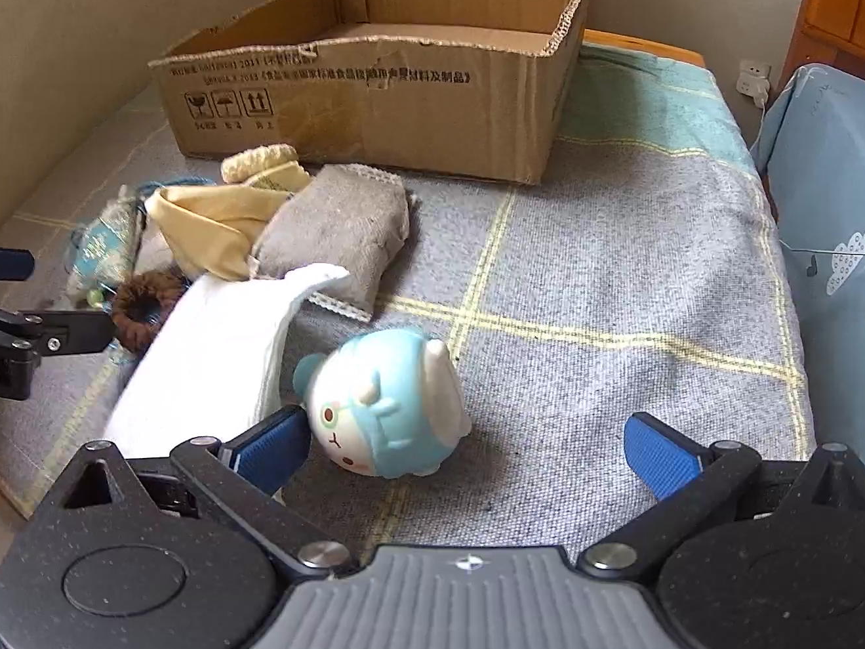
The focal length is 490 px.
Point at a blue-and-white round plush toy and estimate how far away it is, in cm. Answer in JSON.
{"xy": [385, 399], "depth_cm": 11.0}
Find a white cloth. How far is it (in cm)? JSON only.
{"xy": [206, 378], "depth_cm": 15.1}
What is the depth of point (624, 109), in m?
0.318
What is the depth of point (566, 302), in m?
0.206
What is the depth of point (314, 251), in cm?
20.4
